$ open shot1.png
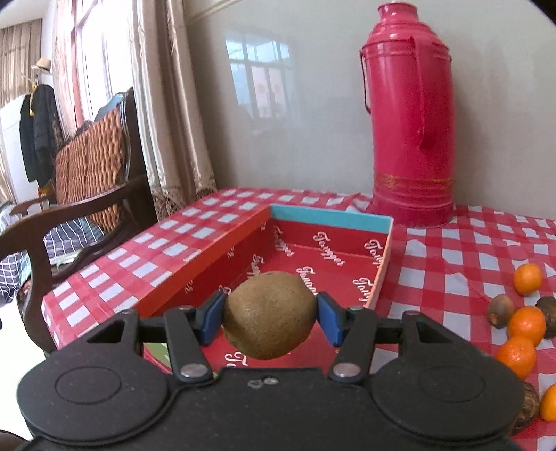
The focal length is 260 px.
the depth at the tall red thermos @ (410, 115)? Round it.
29 centimeters.
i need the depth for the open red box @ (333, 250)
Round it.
33 centimeters.
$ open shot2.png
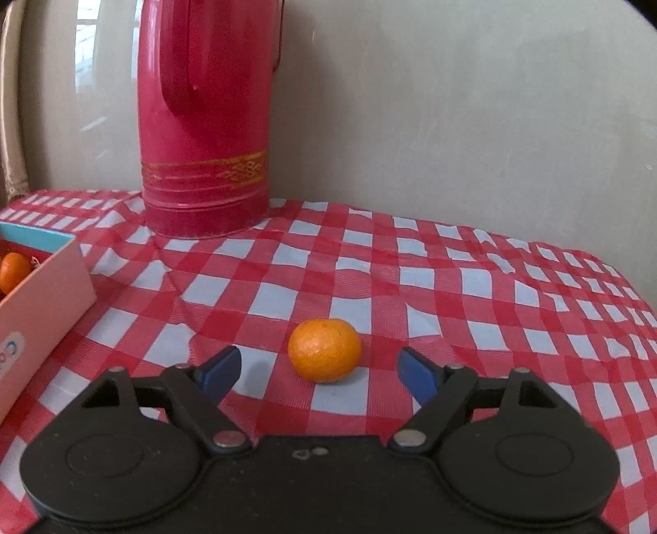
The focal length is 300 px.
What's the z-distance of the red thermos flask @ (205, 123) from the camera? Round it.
23 centimeters.
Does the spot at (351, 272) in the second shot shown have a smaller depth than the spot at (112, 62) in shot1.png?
Yes.
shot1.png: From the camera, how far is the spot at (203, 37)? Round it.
56 centimeters.
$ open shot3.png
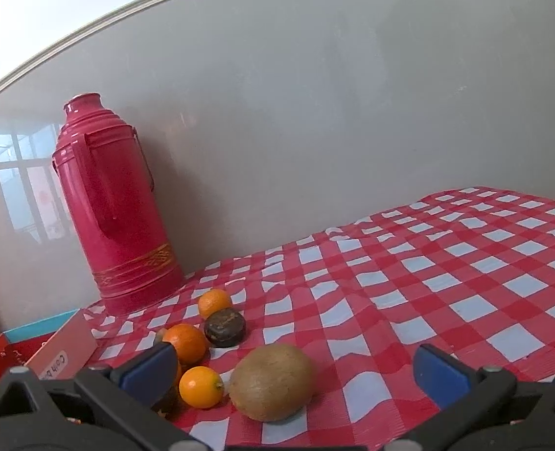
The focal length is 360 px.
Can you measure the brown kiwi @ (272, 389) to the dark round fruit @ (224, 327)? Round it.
14 centimeters.
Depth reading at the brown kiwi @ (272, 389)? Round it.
20 centimeters.
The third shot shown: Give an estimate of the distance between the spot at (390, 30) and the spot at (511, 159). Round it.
37 centimeters.
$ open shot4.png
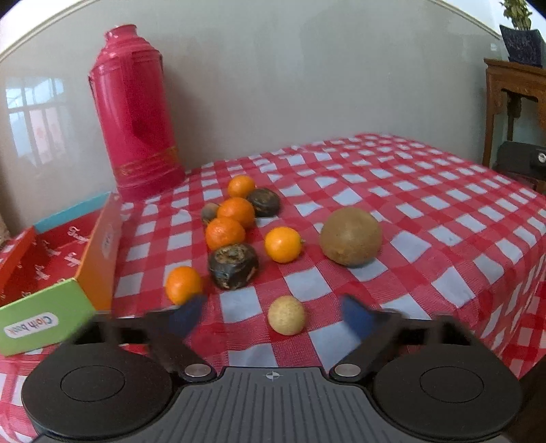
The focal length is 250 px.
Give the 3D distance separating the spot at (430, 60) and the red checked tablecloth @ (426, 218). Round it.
76 centimeters.
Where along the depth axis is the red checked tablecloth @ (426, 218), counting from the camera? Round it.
26 centimeters.
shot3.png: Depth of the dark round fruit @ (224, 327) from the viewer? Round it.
33 centimeters.
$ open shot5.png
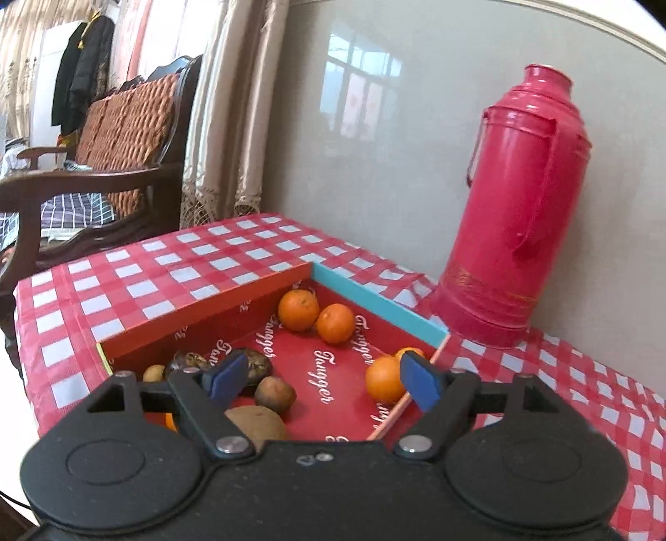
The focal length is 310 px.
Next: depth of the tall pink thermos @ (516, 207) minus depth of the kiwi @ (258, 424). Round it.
12 centimeters.
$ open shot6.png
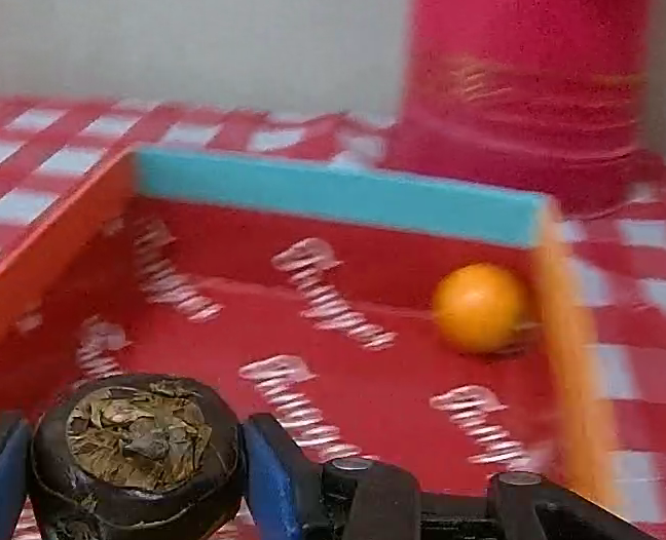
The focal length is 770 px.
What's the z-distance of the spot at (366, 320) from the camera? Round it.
30 centimeters.
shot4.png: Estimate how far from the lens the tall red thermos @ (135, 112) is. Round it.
35 centimeters.
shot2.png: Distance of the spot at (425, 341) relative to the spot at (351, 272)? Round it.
9 centimeters.
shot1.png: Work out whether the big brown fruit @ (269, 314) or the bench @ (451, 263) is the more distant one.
The bench.
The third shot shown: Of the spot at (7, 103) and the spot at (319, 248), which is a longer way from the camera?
The spot at (7, 103).
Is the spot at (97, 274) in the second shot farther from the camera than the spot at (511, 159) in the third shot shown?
No.
